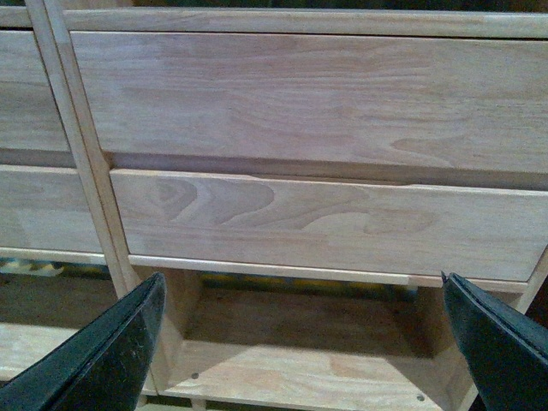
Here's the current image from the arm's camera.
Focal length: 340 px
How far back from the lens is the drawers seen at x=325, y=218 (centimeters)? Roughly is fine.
42 cm.
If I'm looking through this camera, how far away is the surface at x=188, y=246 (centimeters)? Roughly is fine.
47 cm.
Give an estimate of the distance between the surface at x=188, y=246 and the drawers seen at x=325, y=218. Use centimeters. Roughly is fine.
19 cm.
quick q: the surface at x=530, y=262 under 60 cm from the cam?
Yep.
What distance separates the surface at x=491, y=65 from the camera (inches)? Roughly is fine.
12 in.
